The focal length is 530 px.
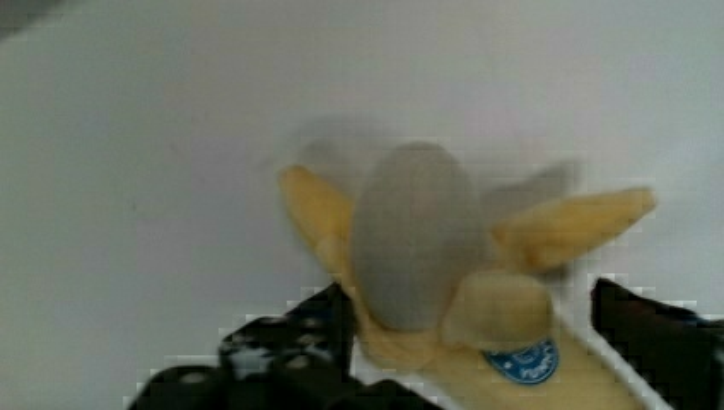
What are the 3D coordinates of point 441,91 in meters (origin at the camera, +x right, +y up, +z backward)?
(0.024, 0.035, -0.172)

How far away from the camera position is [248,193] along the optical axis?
0.17m

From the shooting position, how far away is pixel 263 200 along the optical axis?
0.17 meters

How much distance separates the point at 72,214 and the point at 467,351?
0.442 ft

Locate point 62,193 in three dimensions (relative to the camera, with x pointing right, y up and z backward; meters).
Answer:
(-0.102, 0.002, -0.176)

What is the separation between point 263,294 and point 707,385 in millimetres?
123

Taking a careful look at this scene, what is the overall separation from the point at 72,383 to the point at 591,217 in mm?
171

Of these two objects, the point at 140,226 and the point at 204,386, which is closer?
the point at 204,386

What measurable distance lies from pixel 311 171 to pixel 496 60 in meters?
0.07

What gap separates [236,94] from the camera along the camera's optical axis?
0.570ft

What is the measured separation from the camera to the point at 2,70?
0.17 metres

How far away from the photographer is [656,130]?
0.553 feet

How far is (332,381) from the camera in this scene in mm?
96

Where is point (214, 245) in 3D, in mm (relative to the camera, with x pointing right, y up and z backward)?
(-51, -15, -172)

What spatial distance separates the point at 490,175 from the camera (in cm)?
17.0

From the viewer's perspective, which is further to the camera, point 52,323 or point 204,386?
point 52,323

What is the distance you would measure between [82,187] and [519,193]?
14.4cm

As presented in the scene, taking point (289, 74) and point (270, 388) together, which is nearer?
point (270, 388)

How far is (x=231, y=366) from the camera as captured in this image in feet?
0.35

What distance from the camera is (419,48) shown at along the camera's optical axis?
172 mm

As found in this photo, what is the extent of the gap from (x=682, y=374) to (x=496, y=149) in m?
0.08
